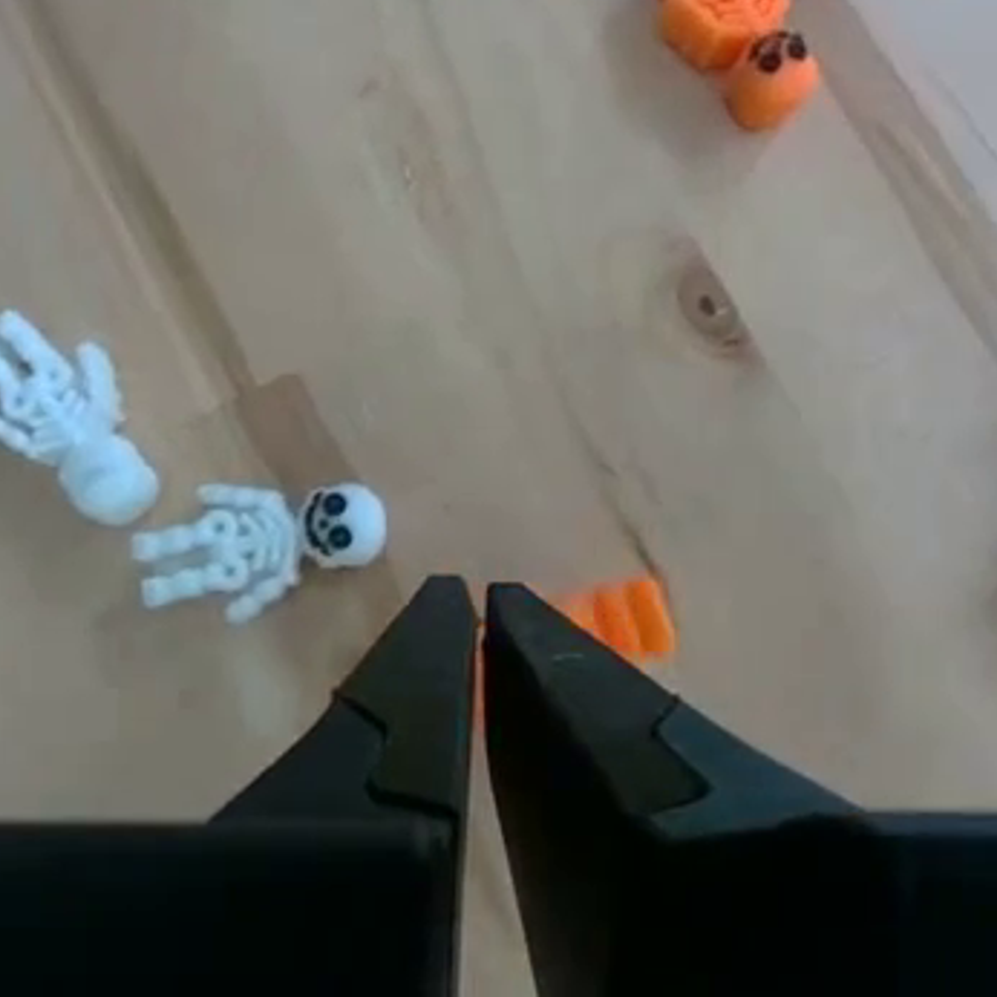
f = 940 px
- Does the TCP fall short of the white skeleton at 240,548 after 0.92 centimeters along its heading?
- yes
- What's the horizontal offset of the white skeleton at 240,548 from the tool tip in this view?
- 0.033 meters left
